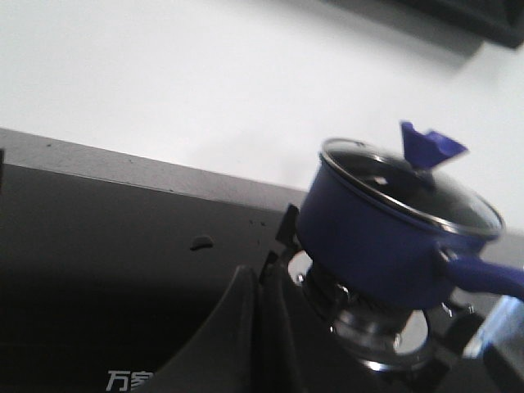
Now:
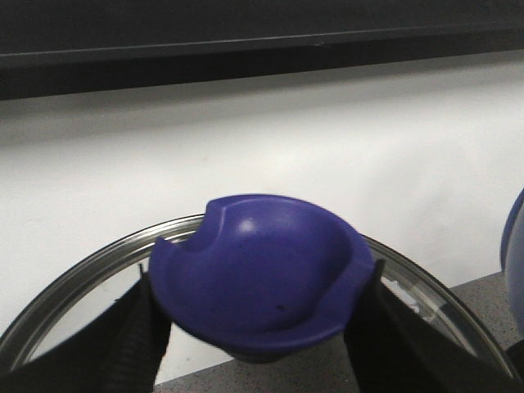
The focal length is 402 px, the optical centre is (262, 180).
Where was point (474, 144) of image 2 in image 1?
[403, 87]
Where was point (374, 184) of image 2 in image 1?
[328, 82]
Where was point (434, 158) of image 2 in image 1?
[373, 83]
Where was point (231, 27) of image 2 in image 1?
out of view
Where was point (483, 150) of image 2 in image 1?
[409, 94]
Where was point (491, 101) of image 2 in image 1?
[423, 59]
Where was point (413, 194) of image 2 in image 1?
[352, 104]
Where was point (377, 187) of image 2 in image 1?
[329, 85]
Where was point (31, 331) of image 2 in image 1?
on the gripper
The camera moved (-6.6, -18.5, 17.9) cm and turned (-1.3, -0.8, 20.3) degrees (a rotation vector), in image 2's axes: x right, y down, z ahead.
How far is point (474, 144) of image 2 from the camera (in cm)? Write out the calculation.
Same point in image 1: (403, 87)
Lens distortion: small
With the camera's turn undone = (403, 87) rotated by (1.3, 0.8, -20.3) degrees = (367, 32)
Parallax in y = 32 - 144 = -112 px
Pixels from centre = 32 - 180 = -148 px
Depth = (focal length * move down - pixels from centre * move ahead) / parallax = (402 * (-18.5) - (-148) * 17.9) / (-112) = (-7437 - (-2649.2)) / (-112) = -4787.8 / (-112) = 42.7 cm
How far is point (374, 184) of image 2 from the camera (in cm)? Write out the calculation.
Same point in image 1: (328, 82)
Lens distortion: small
With the camera's turn undone = (328, 82) rotated by (1.3, 0.8, -20.3) degrees = (294, 54)
Parallax in y = 54 - 184 = -130 px
Pixels from centre = 54 - 180 = -126 px
Depth = (focal length * move down - pixels from centre * move ahead) / parallax = (402 * (-18.5) - (-126) * 17.9) / (-130) = (-7437 - (-2255.4)) / (-130) = -5181.6 / (-130) = 39.9 cm
